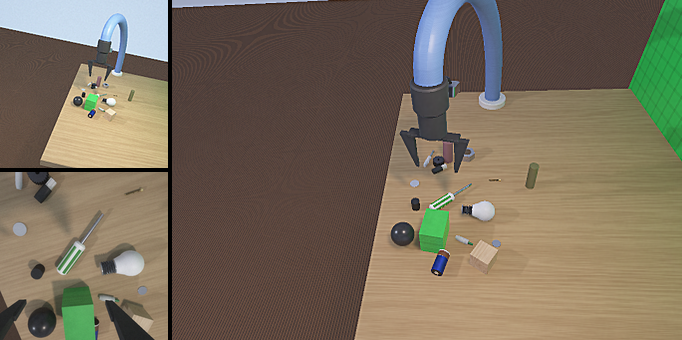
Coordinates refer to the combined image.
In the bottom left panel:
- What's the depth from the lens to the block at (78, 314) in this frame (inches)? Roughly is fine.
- 9 in
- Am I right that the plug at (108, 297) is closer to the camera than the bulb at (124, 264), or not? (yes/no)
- no
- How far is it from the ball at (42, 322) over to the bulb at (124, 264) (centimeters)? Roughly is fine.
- 18 cm
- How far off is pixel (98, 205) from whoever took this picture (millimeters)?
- 265 mm
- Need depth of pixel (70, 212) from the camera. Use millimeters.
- 263 mm
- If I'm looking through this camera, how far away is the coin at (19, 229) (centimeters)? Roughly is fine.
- 26 cm
